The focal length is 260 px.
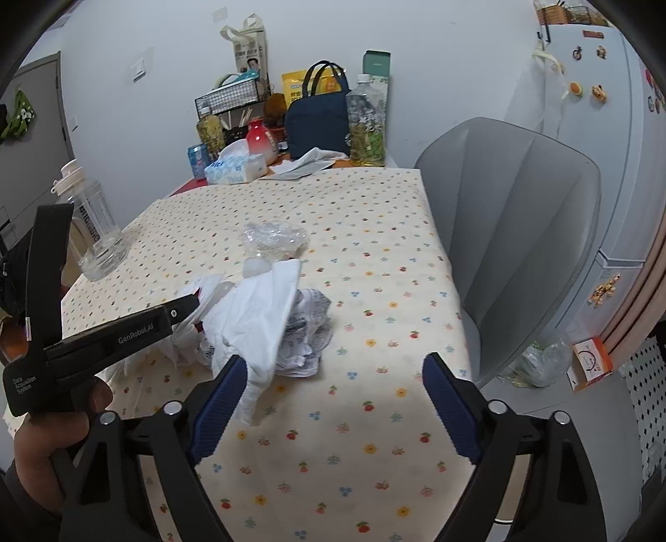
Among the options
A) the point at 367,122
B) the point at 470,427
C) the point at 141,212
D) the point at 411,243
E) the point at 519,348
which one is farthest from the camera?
the point at 141,212

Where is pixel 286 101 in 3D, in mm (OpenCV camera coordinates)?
(-147, -592, 656)

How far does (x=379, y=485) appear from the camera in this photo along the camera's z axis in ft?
0.399

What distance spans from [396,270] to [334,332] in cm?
10.2

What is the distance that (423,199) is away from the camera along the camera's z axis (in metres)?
0.428

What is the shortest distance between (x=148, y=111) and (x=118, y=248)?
93.6 cm

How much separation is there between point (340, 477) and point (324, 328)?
0.119 meters

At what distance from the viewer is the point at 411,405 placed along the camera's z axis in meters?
0.161

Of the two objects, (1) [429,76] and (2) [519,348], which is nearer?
(2) [519,348]

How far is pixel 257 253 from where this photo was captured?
1.017ft

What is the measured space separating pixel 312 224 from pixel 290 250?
8.6 cm

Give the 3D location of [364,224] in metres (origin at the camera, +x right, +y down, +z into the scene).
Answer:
(0.044, -0.086, 0.348)

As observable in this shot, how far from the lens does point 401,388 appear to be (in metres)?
0.172

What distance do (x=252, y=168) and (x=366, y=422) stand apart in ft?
1.855

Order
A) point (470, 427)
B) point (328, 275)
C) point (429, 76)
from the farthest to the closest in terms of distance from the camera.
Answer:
point (429, 76) > point (328, 275) > point (470, 427)

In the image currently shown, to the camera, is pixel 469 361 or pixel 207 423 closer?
pixel 207 423

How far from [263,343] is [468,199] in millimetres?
567

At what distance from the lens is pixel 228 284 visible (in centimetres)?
20.2

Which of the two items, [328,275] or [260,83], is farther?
[260,83]

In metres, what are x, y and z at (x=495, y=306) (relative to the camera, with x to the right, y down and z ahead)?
(0.358, 0.046, 0.481)

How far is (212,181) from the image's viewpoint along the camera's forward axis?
1.820 ft

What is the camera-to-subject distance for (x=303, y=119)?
56.0cm

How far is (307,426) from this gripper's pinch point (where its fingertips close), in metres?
0.069

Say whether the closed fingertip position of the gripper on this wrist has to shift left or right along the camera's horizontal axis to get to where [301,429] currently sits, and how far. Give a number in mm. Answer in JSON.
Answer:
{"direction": "left", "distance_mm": 22}

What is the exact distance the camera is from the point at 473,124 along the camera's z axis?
462 mm

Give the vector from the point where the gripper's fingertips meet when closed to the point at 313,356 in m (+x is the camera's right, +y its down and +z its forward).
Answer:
(-0.015, 0.015, 0.052)

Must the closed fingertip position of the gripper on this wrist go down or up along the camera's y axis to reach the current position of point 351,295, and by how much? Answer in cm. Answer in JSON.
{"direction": "up", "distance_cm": 2.7}
